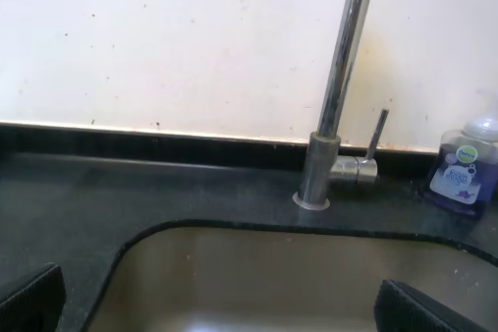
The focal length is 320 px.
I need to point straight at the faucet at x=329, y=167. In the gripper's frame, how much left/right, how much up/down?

Right by 128 mm / down by 99 mm

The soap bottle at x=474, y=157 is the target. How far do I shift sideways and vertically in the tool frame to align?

Right by 316 mm / down by 94 mm

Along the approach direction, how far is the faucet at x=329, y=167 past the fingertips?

281 mm

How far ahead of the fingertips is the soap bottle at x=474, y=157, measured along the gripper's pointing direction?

302 mm

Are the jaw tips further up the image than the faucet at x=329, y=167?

No

